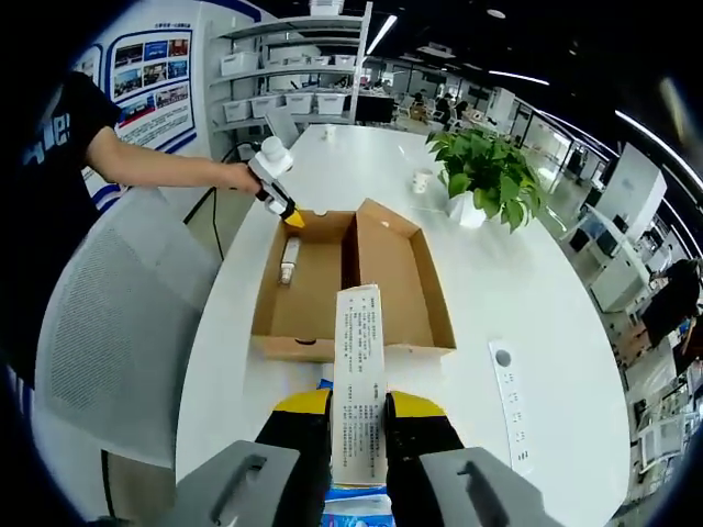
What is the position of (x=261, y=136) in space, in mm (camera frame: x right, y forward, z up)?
(-1259, 2323, 1872)

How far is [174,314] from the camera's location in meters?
0.324

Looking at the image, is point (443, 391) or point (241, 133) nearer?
point (443, 391)

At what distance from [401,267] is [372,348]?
0.346m

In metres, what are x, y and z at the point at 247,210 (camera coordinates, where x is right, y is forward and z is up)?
(-1.029, 1.857, 0.667)

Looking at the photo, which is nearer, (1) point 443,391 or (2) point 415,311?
(1) point 443,391

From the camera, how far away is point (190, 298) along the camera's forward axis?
374 mm

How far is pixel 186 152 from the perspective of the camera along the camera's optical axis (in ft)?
4.433

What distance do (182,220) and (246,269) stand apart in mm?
1860

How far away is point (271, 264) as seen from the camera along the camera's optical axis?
0.384 m

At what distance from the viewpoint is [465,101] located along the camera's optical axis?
13.643 feet

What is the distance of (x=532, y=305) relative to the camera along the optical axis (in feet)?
1.633

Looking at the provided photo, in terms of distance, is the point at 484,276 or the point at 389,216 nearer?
the point at 389,216

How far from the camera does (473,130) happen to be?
51.1 centimetres

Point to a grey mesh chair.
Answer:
[104,340]

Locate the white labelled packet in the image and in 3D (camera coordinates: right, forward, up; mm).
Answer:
(357, 380), at (-2, 113, -50)

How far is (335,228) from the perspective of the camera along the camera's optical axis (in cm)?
50.2

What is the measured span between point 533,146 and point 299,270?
5988 millimetres

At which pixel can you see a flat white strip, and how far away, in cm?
(510,404), 33.1 cm

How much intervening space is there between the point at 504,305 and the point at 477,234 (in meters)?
0.273
